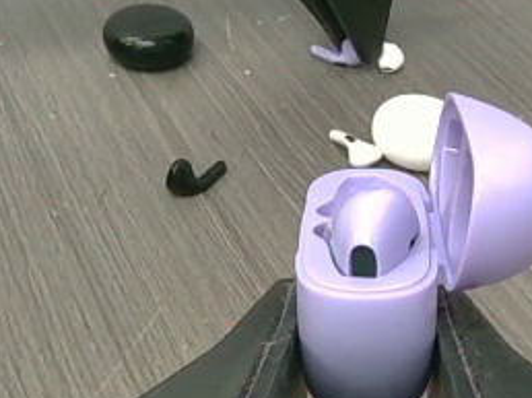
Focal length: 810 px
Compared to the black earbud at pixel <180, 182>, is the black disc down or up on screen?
up
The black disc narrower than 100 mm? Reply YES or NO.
YES.
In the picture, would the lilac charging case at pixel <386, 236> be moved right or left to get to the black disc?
left
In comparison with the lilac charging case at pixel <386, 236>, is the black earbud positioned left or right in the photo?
left
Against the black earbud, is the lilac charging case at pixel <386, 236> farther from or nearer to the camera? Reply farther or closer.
closer
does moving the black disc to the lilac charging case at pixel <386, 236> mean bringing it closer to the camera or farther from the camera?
closer
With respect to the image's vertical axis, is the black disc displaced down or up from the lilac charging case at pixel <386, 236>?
up
